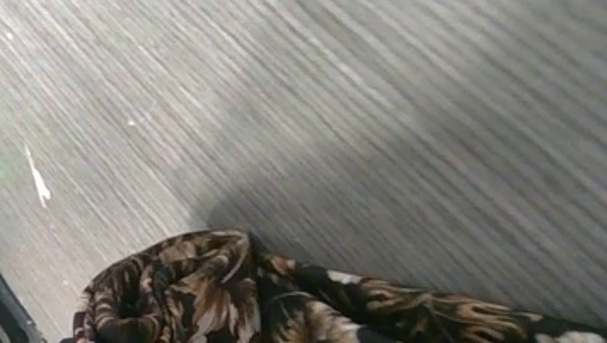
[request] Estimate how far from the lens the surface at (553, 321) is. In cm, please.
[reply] roughly 11.3 centimetres
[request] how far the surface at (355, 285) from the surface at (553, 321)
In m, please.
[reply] roughly 0.037 metres
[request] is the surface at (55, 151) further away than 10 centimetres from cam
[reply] yes
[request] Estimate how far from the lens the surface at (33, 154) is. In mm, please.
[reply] roughly 237 millimetres
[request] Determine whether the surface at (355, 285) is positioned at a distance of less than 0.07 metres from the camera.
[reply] no
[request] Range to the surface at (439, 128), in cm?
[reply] roughly 11.7 centimetres
